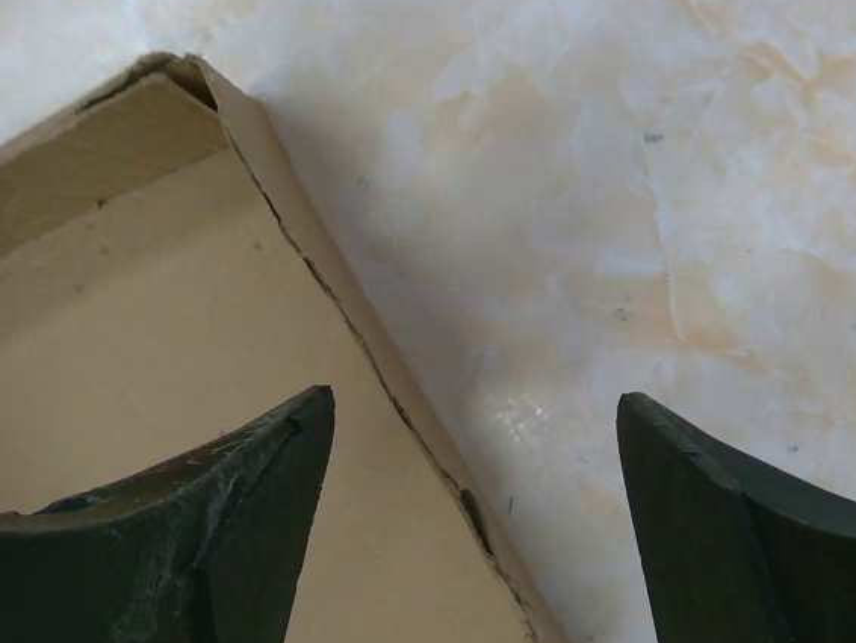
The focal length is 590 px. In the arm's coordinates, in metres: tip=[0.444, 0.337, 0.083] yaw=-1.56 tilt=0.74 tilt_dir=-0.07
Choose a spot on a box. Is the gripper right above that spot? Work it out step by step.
Box: at (179, 294)
Spot straight below the gripper: (457, 357)
Offset right in the image ≈ -0.096 m
Offset up in the image ≈ 0.022 m
Image right, in the arm's axes = (cos(yaw), sin(yaw)) = (cos(-1.56), sin(-1.56)) = (0.011, -1.000)
Image up, in the arm's axes = (-sin(yaw), cos(yaw)) = (1.000, 0.011)
Move = offset right × image right + offset up × image up = -0.096 × (0.011, -1.000) + 0.022 × (1.000, 0.011) = (0.021, 0.096) m
Goal = tip + move = (0.444, 0.337) + (0.021, 0.096) = (0.465, 0.433) m
Distance to move = √(0.021² + 0.096²) = 0.098 m
Lined up (within 0.02 m)? 0.098 ≥ 0.02, so no
